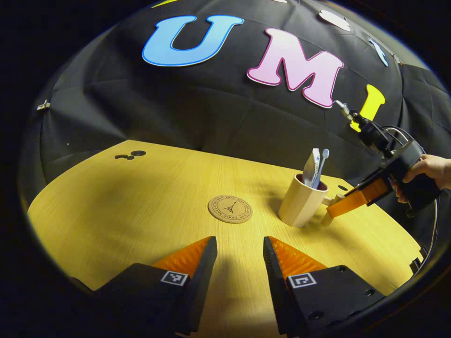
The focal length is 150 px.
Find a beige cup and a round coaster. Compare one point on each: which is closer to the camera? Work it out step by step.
Beige cup: at (303, 200), depth ≈ 25.8 cm
Round coaster: at (230, 209), depth ≈ 29.1 cm
Depths: 25.8 < 29.1
Closer: beige cup
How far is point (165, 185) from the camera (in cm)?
30.5
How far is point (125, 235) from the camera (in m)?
0.15
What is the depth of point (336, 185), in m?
0.62
